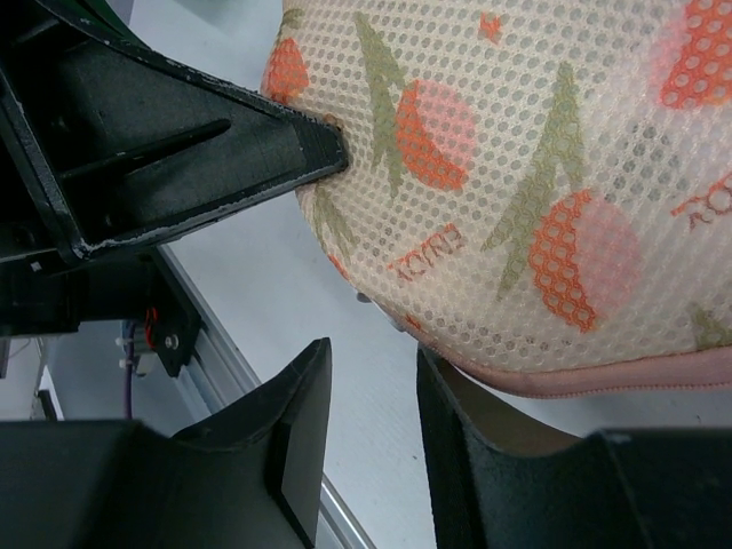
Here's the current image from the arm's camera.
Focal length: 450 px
**How far are you from the pink zip edging near (641, 378)? Measure from the fingertips.
A) 16.1 centimetres B) 7.8 centimetres**
B

